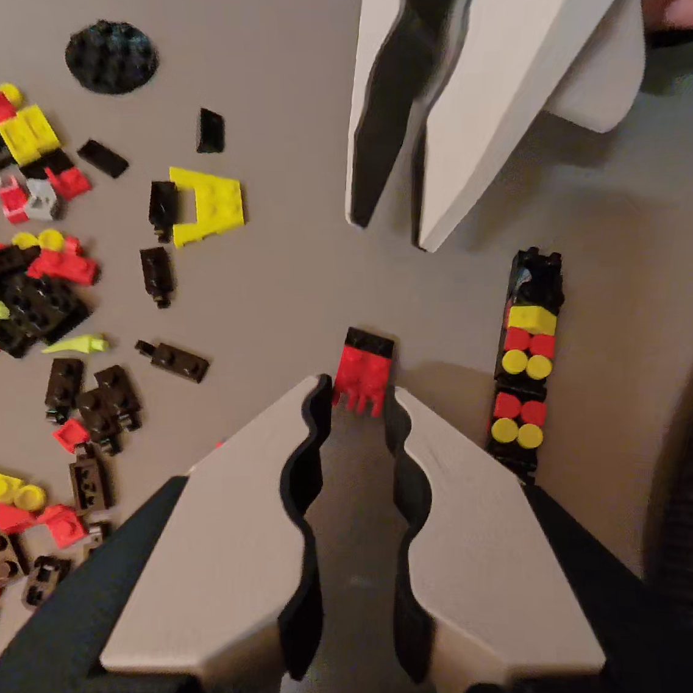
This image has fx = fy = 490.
Does the spot at <337, 339> or the spot at <58, 511> sit farther from the camera? Reply in plain English.
=> In terms of distance to the camera, between the spot at <337, 339> and the spot at <58, 511> the larger belongs to the spot at <337, 339>.
What is the distance between the camera and the spot at <652, 446>, in m? Reply in plain English.
=> Relative to the camera, the spot at <652, 446> sits at a depth of 0.160 m.
Depth of the spot at <548, 296> from the viewer, in m? Reply in plain English.
=> The spot at <548, 296> lies at roughly 0.168 m from the camera.
Estimate how far from the lens the spot at <34, 200> is. Report lengths in m. Reply in plain English.
=> From the look of it, the spot at <34, 200> is 0.184 m from the camera.
How far is the spot at <132, 501> from where the picture was taken, in m? Reply in plain English.
=> In this image, the depth of the spot at <132, 501> is roughly 0.146 m.
camera to the spot at <19, 407> distance pls
Report lengths in m. Reply in plain English.
=> The estimated depth of the spot at <19, 407> from the camera is 0.158 m.
What distance separates the spot at <132, 501> from the spot at <337, 339>, in m? Reply in plain English.
=> distance from the spot at <132, 501> to the spot at <337, 339> is roughly 0.084 m
Please compute the straight-line distance between the spot at <19, 407> and the spot at <58, 511>. Report lengths in m. Reply in plain English.
=> A string stretched from the spot at <19, 407> to the spot at <58, 511> would measure 0.039 m.
